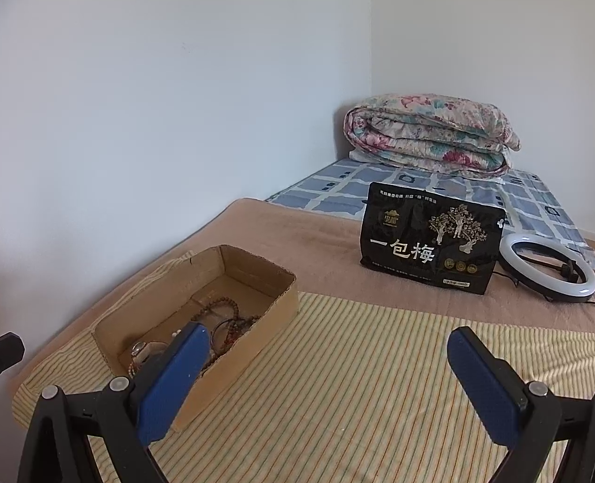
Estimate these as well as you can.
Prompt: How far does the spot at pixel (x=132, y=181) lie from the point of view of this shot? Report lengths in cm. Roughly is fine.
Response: The spot at pixel (x=132, y=181) sits about 49 cm away.

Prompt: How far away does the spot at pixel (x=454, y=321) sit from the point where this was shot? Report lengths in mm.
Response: Roughly 357 mm.

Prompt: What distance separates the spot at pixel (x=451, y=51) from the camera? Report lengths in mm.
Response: Close to 1117 mm.

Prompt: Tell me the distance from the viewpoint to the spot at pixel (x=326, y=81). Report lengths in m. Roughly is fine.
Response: That's 1.02 m.

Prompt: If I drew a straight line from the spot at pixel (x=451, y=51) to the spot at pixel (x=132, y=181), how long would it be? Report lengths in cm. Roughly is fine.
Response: My estimate is 157 cm.

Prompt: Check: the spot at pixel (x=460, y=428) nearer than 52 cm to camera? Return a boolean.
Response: True

